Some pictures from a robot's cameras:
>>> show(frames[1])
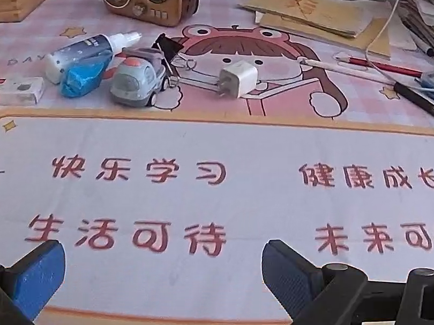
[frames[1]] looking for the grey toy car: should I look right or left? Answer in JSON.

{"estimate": "left"}

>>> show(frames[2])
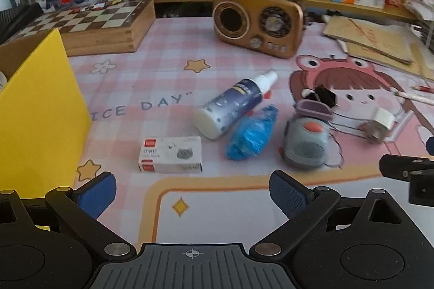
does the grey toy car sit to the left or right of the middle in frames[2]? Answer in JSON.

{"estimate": "right"}

